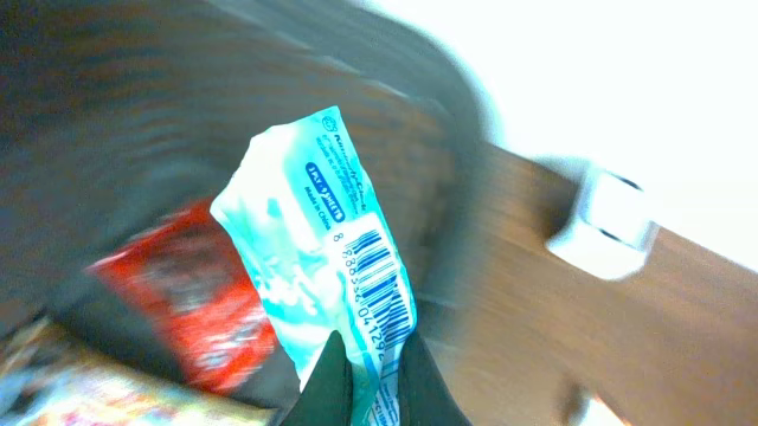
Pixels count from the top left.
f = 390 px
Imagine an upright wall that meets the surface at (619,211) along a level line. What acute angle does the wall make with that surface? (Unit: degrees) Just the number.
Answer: 70
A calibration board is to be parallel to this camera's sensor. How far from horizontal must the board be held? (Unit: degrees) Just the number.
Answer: 27
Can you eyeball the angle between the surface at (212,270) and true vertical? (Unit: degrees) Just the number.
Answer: 86
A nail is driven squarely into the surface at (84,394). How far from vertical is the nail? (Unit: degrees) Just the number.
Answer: 2
